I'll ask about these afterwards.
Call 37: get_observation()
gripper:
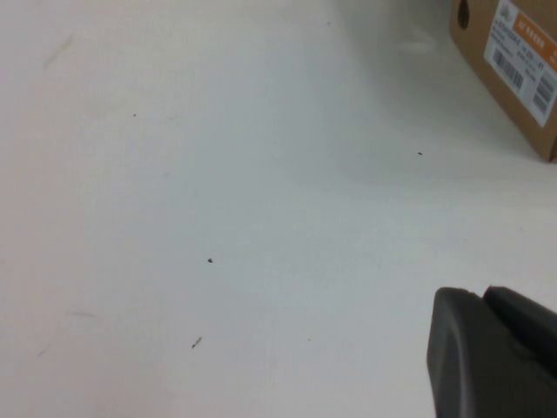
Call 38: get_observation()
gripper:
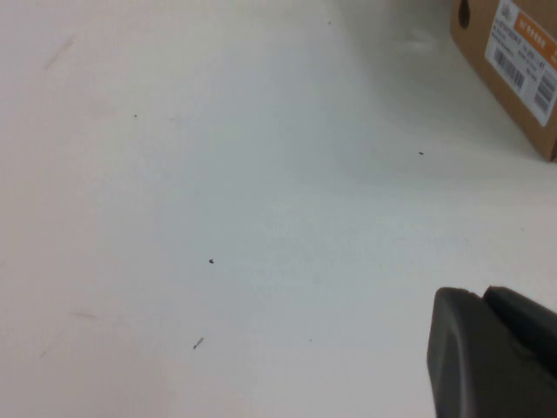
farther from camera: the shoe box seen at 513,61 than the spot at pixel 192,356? Yes
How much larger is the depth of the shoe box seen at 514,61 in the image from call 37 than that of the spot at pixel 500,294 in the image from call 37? 11.0 inches
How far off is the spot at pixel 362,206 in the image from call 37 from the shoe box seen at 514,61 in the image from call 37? 6.8 inches
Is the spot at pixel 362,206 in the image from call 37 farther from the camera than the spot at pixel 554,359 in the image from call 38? Yes
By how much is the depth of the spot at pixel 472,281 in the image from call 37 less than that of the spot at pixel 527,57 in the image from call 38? 3.6 inches
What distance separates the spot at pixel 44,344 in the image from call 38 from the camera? 9.6 inches
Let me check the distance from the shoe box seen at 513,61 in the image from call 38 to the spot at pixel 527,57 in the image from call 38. 0.7 inches
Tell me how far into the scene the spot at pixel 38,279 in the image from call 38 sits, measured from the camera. 10.7 inches
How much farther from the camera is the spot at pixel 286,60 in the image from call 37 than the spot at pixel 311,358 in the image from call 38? 8.6 inches
